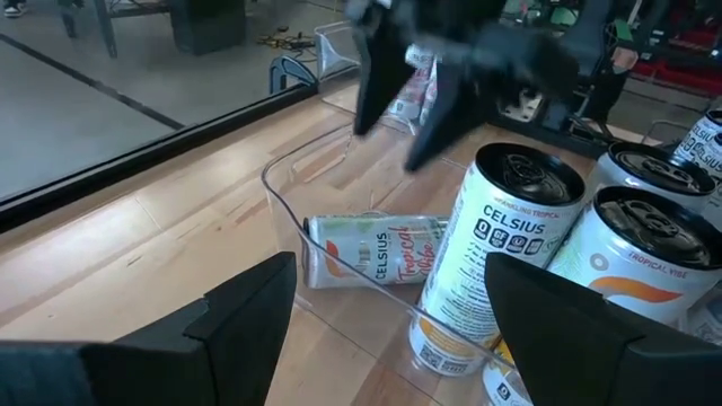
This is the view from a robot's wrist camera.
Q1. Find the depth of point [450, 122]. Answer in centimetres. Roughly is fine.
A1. 22 centimeters

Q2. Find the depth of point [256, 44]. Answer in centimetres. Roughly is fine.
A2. 348 centimeters

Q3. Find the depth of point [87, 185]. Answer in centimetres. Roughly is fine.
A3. 35 centimeters

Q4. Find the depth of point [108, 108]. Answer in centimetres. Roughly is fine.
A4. 221 centimeters

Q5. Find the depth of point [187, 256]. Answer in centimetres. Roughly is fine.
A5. 31 centimeters

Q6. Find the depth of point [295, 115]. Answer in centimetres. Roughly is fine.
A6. 55 centimeters

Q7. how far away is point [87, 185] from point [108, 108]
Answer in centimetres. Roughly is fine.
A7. 233 centimeters

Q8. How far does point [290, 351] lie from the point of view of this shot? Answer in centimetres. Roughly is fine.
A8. 26 centimeters

